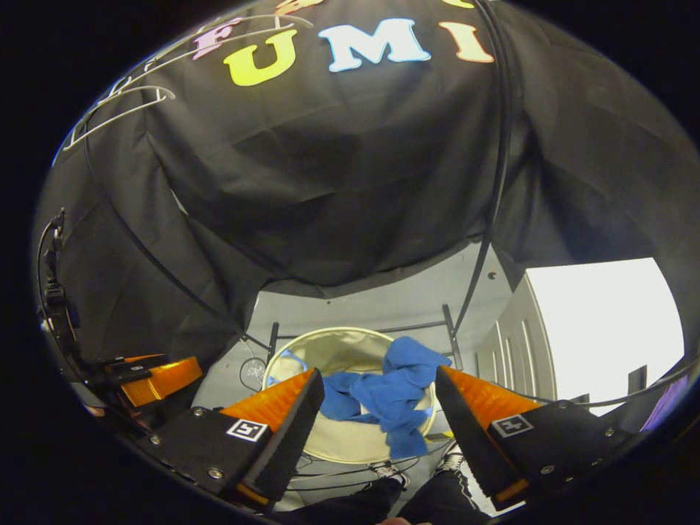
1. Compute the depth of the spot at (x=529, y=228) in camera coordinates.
84.7 centimeters
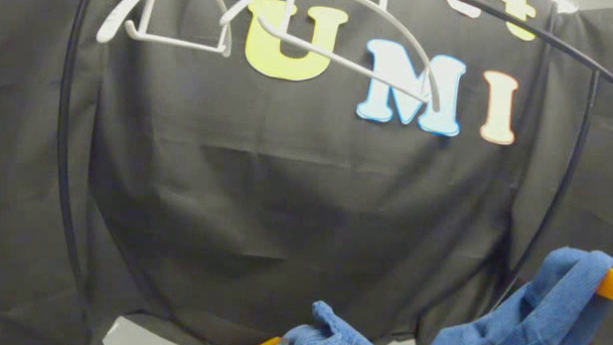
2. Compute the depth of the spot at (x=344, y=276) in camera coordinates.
108.3 centimeters
